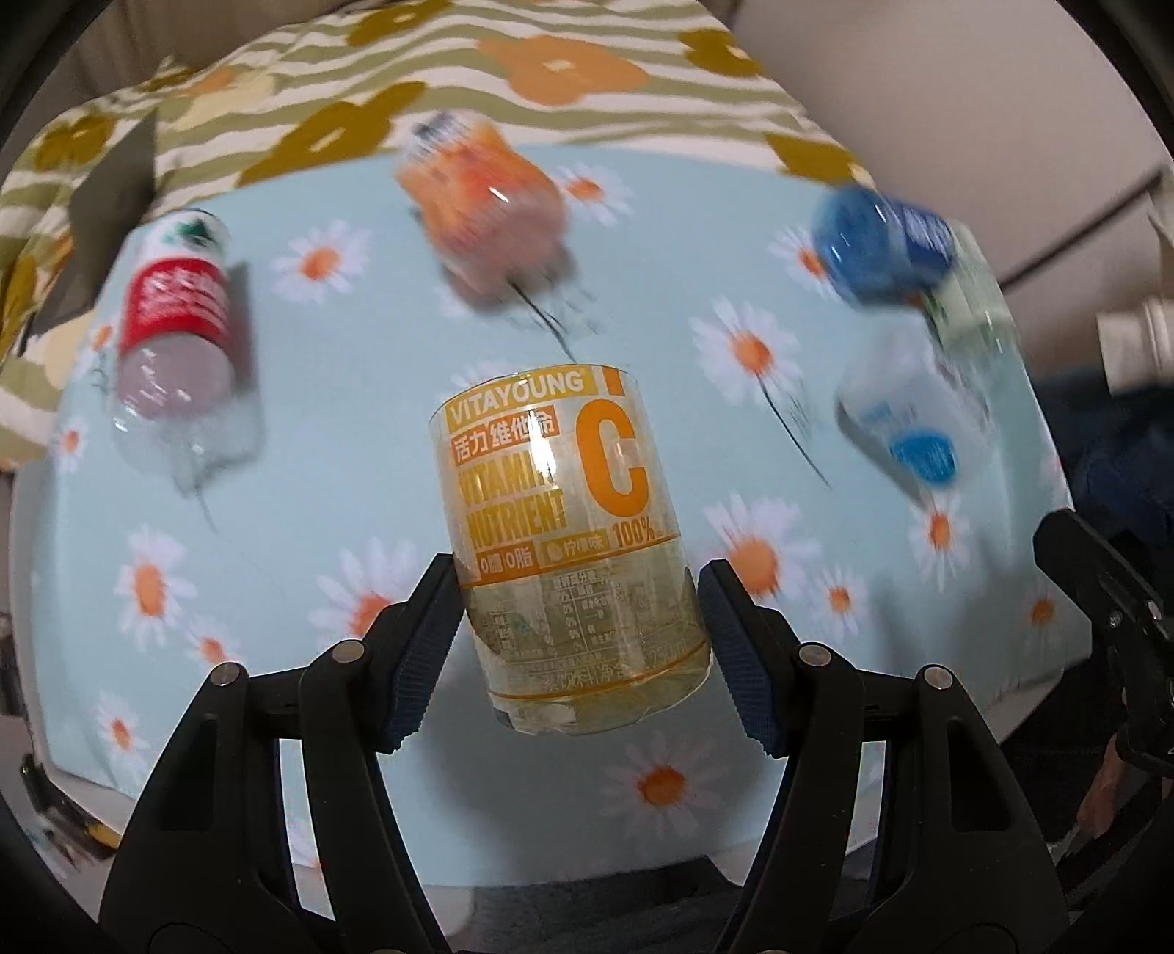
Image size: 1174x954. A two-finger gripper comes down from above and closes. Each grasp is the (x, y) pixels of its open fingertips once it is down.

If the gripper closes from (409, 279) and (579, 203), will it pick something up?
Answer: Yes

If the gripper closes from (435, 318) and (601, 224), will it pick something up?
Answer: No

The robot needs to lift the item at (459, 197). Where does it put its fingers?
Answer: [[388, 242], [559, 186]]

